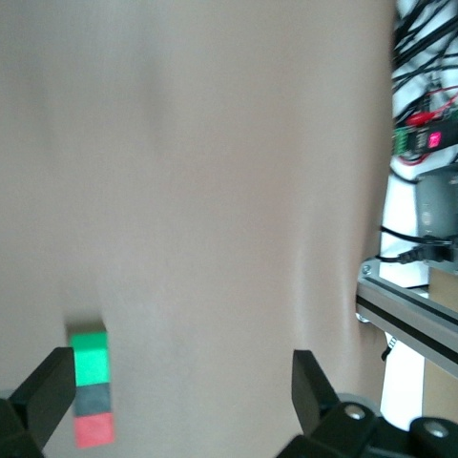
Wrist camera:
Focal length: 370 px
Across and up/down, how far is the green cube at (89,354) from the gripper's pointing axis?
11.2 centimetres left, 8.1 centimetres down

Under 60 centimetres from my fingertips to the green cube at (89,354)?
yes

